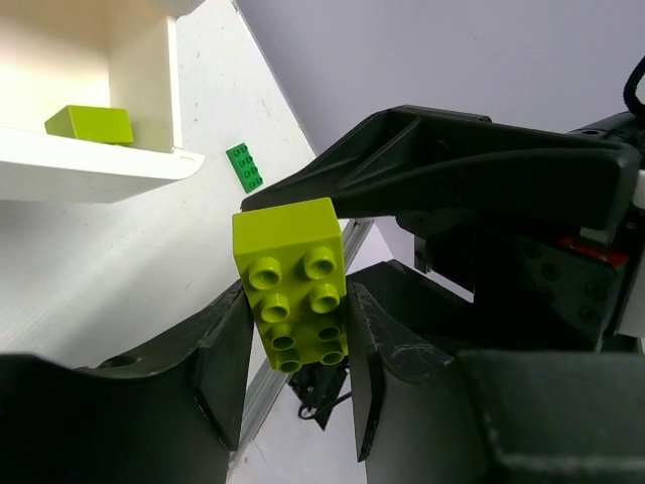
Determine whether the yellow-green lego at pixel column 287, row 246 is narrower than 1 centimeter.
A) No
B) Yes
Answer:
A
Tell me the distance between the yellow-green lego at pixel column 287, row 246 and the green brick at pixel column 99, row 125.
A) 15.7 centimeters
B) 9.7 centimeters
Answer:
A
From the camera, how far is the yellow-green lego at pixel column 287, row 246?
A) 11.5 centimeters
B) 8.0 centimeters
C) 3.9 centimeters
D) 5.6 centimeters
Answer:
A
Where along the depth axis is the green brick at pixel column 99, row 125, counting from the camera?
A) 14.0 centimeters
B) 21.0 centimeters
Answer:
B
